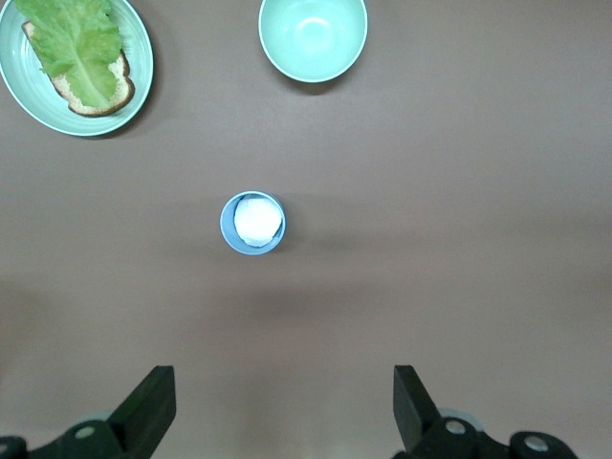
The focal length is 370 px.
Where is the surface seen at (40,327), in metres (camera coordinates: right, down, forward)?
(-0.427, 0.149, 0.584)

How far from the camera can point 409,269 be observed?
1.894ft

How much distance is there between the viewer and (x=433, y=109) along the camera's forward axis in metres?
0.532

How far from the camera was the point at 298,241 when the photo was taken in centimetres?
56.5

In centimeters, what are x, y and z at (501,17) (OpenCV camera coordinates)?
(26.7, -30.0, 51.0)

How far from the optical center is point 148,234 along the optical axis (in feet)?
1.832

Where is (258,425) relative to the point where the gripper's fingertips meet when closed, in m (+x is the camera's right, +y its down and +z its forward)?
(-0.075, 0.263, 0.462)

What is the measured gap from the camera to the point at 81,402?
61.1 cm

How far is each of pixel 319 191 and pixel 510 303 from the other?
35.6cm

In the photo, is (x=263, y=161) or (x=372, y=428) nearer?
(x=263, y=161)

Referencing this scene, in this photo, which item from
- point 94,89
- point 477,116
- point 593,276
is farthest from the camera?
point 593,276

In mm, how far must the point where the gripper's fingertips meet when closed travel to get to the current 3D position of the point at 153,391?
56

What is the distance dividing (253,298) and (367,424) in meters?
0.295

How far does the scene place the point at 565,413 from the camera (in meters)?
0.634

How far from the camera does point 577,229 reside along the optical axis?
0.570 m

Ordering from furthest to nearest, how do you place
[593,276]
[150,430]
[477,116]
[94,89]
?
[593,276] > [477,116] > [94,89] > [150,430]

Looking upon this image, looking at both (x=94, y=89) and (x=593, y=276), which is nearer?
(x=94, y=89)

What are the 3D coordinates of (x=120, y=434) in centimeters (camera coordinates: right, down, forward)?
(-5.7, 6.1, 11.2)

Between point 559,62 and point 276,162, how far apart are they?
1.403 feet

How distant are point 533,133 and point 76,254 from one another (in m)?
0.708

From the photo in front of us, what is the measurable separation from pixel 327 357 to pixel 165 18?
55.4cm

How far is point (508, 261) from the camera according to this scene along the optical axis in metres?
0.578

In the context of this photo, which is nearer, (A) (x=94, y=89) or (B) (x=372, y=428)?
(A) (x=94, y=89)

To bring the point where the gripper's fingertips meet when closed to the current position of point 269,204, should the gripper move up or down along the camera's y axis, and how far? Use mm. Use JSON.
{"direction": "up", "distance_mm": 106}

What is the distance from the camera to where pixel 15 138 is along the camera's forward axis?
52.7 centimetres

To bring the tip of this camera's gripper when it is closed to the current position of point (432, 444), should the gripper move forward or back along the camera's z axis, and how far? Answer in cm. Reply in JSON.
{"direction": "back", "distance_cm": 6.8}

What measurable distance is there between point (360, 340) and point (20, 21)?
2.163 ft
